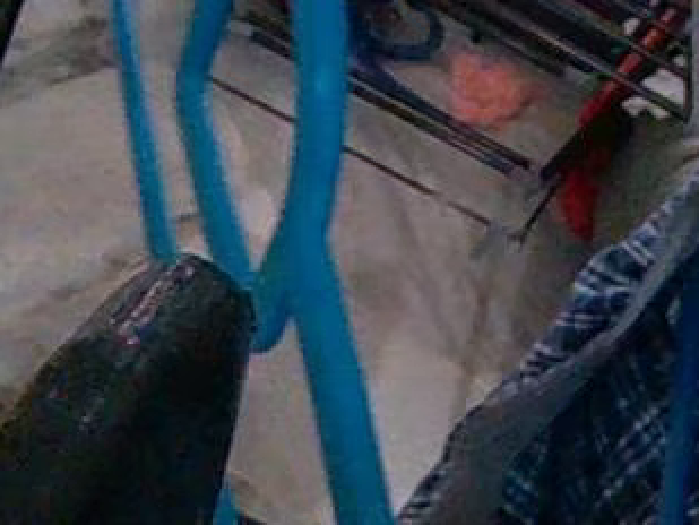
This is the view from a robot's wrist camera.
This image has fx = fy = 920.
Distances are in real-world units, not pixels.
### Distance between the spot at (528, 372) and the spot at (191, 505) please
My estimate is 0.226 m.

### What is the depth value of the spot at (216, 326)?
About 0.092 m.

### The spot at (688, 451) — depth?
It's roughly 0.248 m from the lens.

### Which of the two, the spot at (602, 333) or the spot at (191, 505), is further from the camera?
The spot at (602, 333) is the more distant one.

